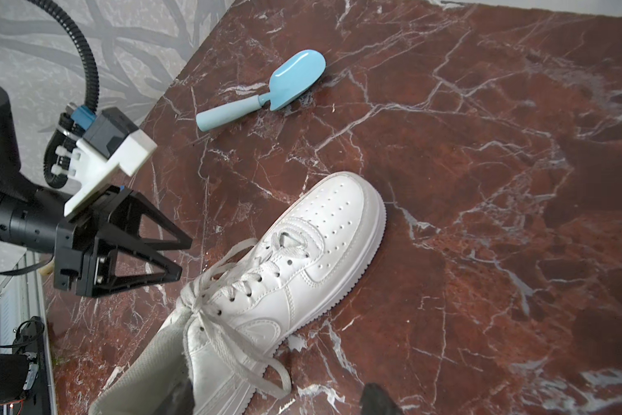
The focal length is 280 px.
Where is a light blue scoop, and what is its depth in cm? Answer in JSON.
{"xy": [301, 71], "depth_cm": 37.2}
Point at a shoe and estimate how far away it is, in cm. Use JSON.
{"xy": [235, 316], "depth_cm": 20.7}
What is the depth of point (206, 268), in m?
0.36
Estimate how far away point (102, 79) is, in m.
0.57
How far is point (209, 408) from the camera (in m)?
0.21
